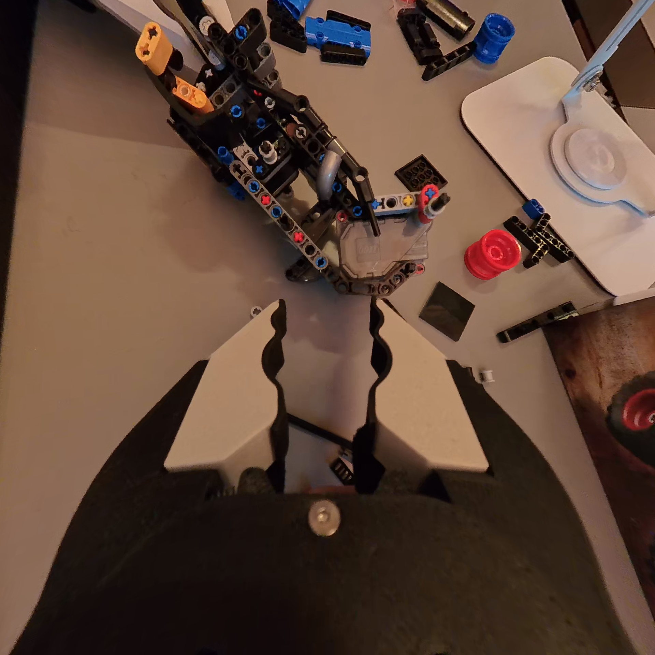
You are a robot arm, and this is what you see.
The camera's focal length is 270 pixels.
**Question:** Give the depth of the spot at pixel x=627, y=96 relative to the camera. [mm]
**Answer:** 294 millimeters

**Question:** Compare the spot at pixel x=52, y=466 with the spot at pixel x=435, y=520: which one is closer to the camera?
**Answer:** the spot at pixel x=435, y=520

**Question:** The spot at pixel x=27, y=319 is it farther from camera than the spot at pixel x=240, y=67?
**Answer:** yes

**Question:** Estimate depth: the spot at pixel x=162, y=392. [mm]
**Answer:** 155 millimeters

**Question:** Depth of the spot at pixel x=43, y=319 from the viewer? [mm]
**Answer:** 152 millimeters

